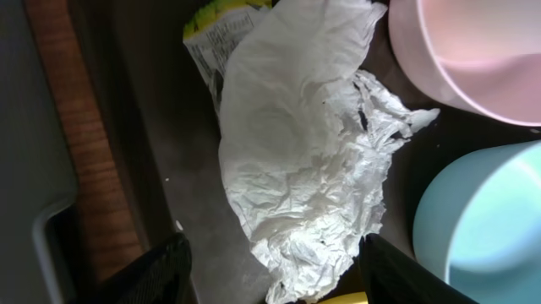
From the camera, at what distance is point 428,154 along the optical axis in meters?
0.168

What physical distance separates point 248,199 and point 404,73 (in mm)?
116

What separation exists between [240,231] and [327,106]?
0.087 metres

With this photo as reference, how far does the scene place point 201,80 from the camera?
15.1cm

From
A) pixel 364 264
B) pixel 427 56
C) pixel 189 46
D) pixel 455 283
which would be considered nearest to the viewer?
pixel 364 264

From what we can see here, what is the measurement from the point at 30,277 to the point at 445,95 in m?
0.206

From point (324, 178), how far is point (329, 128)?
0.026 m

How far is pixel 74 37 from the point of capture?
14.3 centimetres

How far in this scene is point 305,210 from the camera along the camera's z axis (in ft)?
0.461

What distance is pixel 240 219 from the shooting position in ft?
0.433

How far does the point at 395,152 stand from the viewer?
16.6 centimetres

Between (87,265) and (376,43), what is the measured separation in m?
0.209

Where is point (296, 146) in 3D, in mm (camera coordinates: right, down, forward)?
(12, -3, 135)

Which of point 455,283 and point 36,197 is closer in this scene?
point 36,197

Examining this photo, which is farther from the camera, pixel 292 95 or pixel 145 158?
pixel 145 158

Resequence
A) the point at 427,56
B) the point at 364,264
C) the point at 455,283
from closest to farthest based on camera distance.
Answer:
1. the point at 364,264
2. the point at 427,56
3. the point at 455,283

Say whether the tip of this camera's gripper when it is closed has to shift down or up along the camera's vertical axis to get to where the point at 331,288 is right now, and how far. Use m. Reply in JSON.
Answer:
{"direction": "down", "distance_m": 0.043}

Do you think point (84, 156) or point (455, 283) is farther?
point (455, 283)

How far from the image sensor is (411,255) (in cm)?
17.4

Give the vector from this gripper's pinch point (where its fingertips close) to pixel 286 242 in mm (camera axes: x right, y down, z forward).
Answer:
(8, 12, 45)

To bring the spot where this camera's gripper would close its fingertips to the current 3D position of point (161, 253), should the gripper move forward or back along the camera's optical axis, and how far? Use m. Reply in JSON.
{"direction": "back", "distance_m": 0.018}

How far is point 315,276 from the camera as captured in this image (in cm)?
15.0

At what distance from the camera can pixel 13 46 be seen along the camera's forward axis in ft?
0.428

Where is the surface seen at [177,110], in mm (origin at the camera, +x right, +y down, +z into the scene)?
(-53, -23, 152)

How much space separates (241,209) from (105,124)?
3.52 inches

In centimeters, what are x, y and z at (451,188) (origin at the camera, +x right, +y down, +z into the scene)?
(9.1, 1.8, 13.8)

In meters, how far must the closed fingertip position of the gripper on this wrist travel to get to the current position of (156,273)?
0.037
